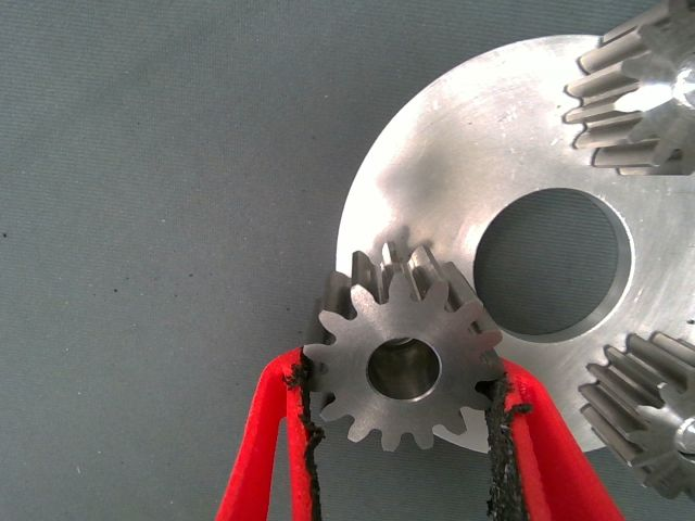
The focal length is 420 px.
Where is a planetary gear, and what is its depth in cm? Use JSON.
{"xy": [402, 363], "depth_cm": 9.7}
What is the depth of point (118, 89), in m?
0.135
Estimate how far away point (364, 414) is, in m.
0.090
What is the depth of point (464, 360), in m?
0.087
